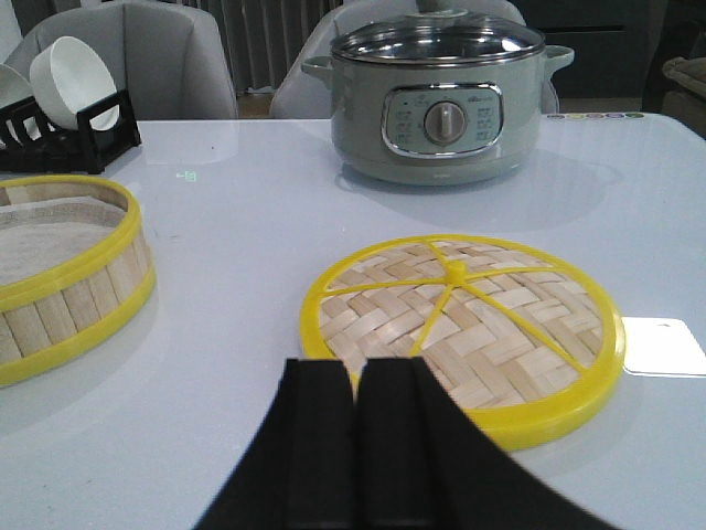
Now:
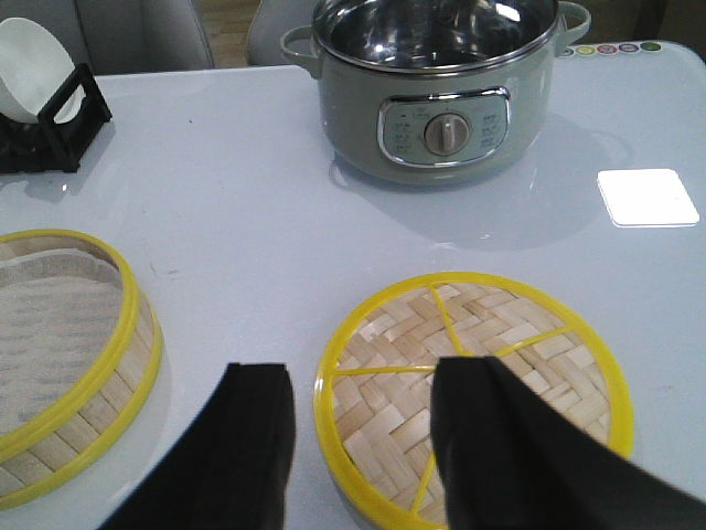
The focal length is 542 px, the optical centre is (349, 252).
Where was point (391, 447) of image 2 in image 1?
[374, 339]
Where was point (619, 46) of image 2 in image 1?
[606, 114]
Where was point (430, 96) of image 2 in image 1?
[431, 85]
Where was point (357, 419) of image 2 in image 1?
[343, 322]
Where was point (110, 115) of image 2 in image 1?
[140, 141]
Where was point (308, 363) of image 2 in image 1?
[298, 299]
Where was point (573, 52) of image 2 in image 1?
[564, 117]
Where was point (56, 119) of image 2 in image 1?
[92, 124]
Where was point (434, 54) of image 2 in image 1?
hidden
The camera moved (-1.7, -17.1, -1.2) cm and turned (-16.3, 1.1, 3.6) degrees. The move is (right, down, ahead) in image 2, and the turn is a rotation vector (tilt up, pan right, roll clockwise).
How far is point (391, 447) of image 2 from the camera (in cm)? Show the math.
In image 1: (374, 339)
Lens distortion: small
Without the rotation = (374, 339) rotated by (16.3, -1.1, -3.6) degrees = (364, 182)
Parallax in y = 182 - 447 = -265 px
Pixels from centre = 182 - 252 = -70 px
Depth = (focal length * move down - pixels from centre * move ahead) / parallax = (542 * (-17.1) - (-70) * (-1.2)) / (-265) = (-9268.2 - 84) / (-265) = -9352.2 / (-265) = 35.3 cm
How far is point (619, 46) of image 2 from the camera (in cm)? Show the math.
In image 1: (606, 114)
Lens distortion: small
Without the rotation = (606, 114) rotated by (16.3, -1.1, -3.6) degrees = (610, -85)
Parallax in y = -85 - 46 = -131 px
Pixels from centre = -85 - 252 = -337 px
Depth = (focal length * move down - pixels from centre * move ahead) / parallax = (542 * (-17.1) - (-337) * (-1.2)) / (-131) = (-9268.2 - 404.4) / (-131) = -9672.6 / (-131) = 73.8 cm
